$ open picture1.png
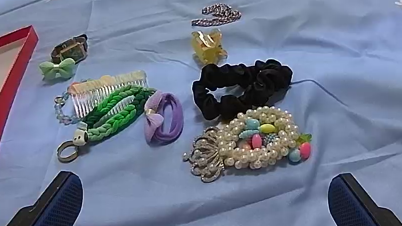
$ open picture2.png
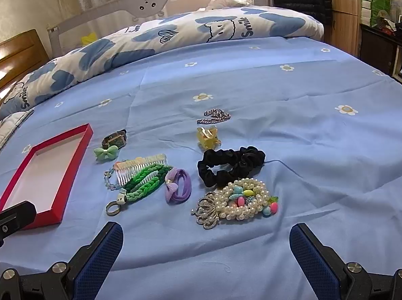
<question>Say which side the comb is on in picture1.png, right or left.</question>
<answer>left</answer>
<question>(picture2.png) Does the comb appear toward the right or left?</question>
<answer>left</answer>
